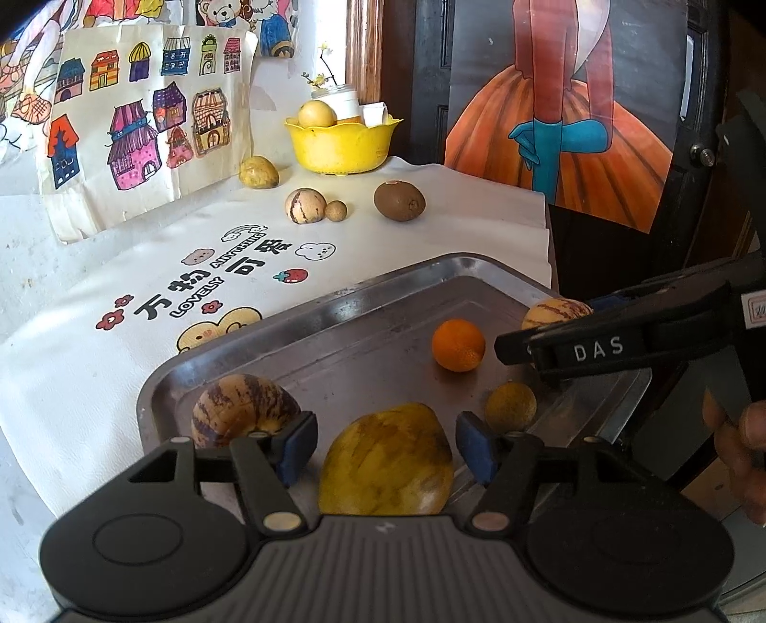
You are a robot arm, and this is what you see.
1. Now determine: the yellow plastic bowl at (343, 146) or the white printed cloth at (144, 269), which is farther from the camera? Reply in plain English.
The yellow plastic bowl, by depth.
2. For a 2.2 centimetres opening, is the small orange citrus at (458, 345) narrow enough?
No
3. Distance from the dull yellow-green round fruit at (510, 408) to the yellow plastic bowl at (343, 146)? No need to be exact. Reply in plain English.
It comes to 51 centimetres.
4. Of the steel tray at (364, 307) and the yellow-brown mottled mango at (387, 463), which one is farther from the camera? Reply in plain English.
The more distant is the steel tray.
